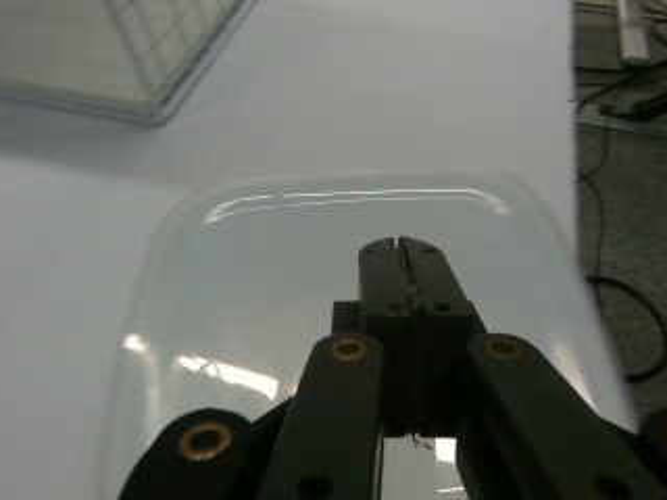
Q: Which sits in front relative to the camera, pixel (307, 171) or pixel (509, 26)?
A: pixel (307, 171)
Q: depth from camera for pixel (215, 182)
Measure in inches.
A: 9.5 inches
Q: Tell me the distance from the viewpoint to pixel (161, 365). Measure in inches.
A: 7.4 inches
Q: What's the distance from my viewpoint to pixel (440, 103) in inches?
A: 10.6 inches
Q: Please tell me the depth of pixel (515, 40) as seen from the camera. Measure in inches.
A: 11.8 inches
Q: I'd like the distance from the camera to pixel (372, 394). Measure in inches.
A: 2.5 inches
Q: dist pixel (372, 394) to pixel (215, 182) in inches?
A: 7.9 inches
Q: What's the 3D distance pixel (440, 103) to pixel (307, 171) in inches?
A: 3.7 inches
